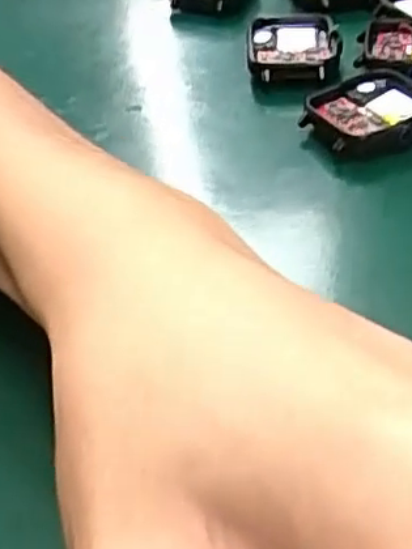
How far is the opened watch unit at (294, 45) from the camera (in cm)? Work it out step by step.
Opposite edges: (246, 50), (342, 50)
Actual size ≈ 3.9 cm
Size in the image = 342 - 246 = 96 px
Focal length ≈ 760 px
Depth = focal length · actual size / size in the image = 760 · 3.9 / 96 = 30.9 cm
